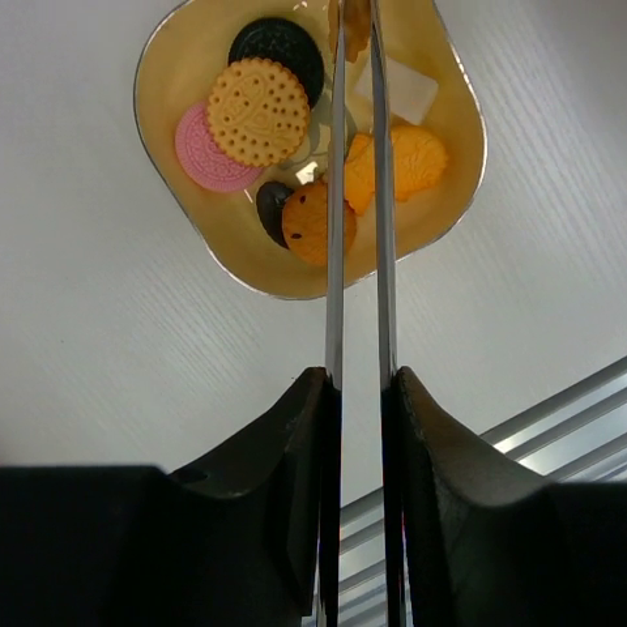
Operator: Looking at the brown cookie @ 257,110, how wide is it (cm)?
Robot: 4.7 centimetres
Operator: Give me the direct distance from the brown cookie @ 257,110 to the yellow dish @ 184,52. Report lengths in cm.
Robot: 4.1 centimetres
